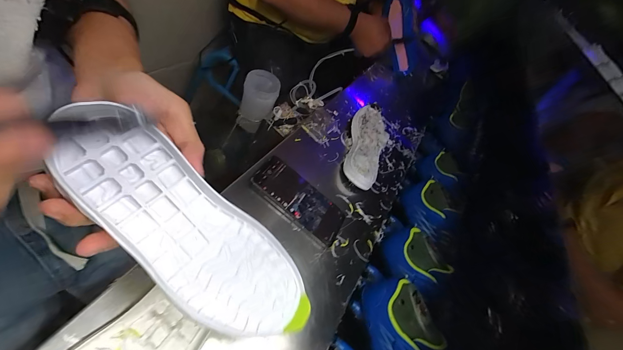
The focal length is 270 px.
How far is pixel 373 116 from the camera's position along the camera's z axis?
59.4cm

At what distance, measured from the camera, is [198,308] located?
204 mm

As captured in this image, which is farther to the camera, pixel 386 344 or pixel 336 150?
pixel 336 150

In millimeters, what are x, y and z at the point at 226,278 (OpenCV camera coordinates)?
(-71, 86, 225)

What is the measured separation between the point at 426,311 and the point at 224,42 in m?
0.985

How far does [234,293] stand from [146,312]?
108 millimetres

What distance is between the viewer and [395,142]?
673 millimetres

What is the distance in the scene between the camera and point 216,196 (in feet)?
0.722

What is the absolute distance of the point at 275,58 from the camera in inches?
29.03

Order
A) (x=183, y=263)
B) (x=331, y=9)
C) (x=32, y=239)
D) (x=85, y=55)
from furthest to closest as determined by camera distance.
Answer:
(x=331, y=9) → (x=32, y=239) → (x=85, y=55) → (x=183, y=263)

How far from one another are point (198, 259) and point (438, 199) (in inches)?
20.06

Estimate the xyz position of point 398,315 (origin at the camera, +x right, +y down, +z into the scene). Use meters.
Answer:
(0.128, 0.207, 0.394)

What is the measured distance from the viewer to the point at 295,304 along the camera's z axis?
0.251 m

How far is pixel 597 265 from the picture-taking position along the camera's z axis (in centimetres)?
59.8

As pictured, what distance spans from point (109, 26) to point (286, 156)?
10.72 inches

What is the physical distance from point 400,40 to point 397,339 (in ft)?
2.484

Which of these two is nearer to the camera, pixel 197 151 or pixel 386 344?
pixel 197 151

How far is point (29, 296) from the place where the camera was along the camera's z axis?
32.1 cm

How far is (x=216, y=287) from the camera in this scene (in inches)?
8.57

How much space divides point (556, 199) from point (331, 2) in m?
0.740

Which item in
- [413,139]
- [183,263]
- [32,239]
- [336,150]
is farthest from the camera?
[413,139]

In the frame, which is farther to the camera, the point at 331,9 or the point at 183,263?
the point at 331,9

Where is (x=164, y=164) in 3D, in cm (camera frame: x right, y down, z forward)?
(-11.6, -0.8, 21.3)
